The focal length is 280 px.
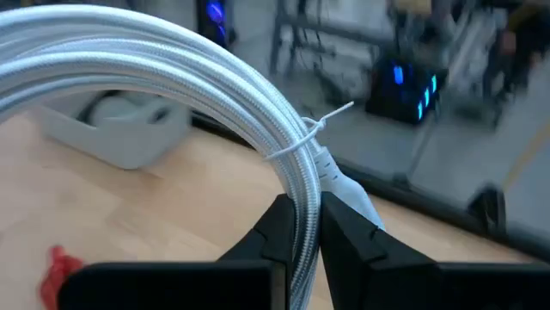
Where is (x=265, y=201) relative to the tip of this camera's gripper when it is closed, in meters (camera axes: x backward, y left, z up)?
(-0.232, 0.025, -0.038)

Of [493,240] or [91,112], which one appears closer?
[493,240]

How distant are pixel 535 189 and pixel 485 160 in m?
0.334

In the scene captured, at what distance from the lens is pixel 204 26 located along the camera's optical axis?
7.831 ft

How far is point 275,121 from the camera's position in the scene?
0.090 meters

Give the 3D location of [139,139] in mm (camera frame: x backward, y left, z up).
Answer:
(-329, 164, 20)

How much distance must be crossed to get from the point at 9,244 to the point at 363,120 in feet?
7.417

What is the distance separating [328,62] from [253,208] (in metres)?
2.671

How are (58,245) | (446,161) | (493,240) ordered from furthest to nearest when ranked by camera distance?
1. (446,161)
2. (493,240)
3. (58,245)

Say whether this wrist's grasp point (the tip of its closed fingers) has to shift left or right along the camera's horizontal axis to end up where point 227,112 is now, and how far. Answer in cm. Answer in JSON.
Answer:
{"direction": "left", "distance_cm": 2.6}

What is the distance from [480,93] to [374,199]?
10.176ft

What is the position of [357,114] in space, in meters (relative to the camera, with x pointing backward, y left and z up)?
(-2.329, -0.665, 0.339)

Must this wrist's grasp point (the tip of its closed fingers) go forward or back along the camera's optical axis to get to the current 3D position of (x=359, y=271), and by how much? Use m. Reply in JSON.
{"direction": "back", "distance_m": 0.049}

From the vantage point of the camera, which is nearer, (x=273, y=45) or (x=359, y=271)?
(x=359, y=271)

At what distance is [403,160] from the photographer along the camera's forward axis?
1911mm

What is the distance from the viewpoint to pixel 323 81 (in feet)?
9.036

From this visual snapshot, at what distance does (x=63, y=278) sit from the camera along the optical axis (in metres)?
0.229

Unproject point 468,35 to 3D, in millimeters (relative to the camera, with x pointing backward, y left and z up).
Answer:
(-2463, -1709, 1069)

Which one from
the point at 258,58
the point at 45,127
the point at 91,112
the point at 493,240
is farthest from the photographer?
the point at 258,58

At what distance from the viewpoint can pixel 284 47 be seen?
283.2 centimetres

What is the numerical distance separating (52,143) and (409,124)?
2.417 metres

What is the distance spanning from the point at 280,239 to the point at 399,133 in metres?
2.328

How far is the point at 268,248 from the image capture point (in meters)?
0.063

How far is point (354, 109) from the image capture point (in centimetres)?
240.5

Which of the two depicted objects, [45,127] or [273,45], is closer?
[45,127]

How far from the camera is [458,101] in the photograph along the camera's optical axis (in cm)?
272.2

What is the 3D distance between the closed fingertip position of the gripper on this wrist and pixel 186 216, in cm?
23.6
